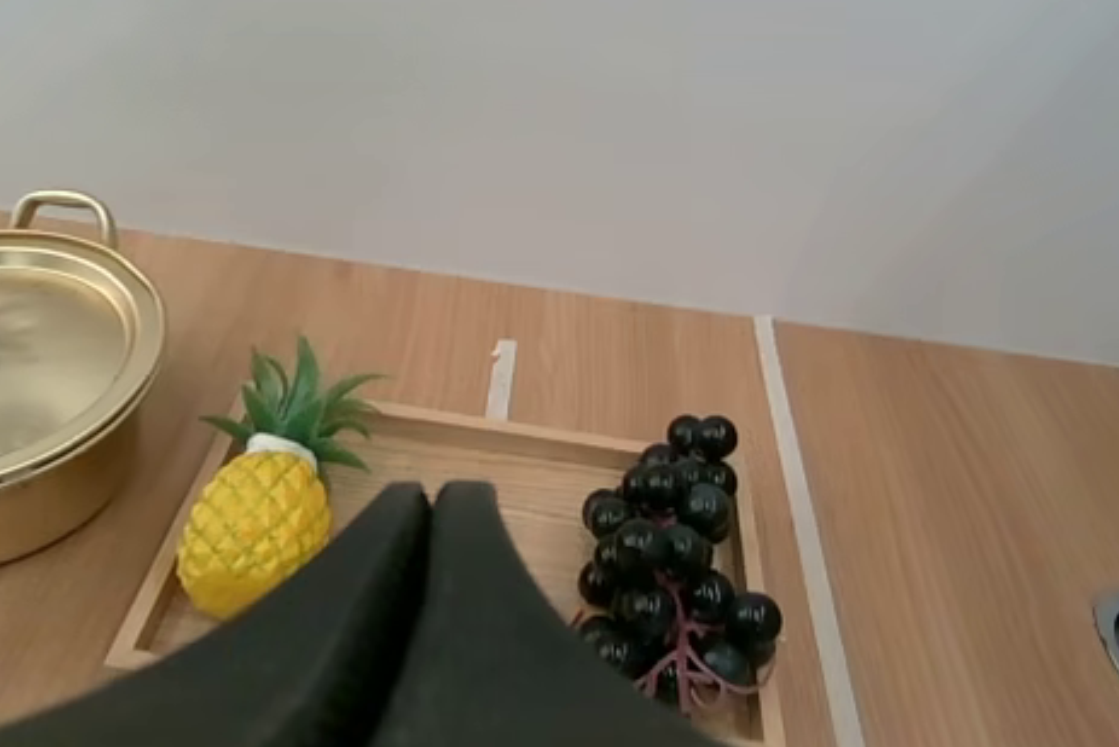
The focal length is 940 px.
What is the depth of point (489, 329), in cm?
57.8
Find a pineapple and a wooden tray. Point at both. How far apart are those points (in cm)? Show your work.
Pineapple: pixel (259, 523), depth ≈ 36.2 cm
Wooden tray: pixel (544, 470), depth ≈ 47.9 cm
Difference across the image ≈ 11.0 cm
Depth difference = 47.9 − 36.2 = 11.7 cm
Straight-line distance = √(difference across the image² + depth difference²) = √(11.0² + 11.7²) = 16.1 cm
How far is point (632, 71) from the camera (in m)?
0.53
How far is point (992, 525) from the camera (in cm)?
49.6
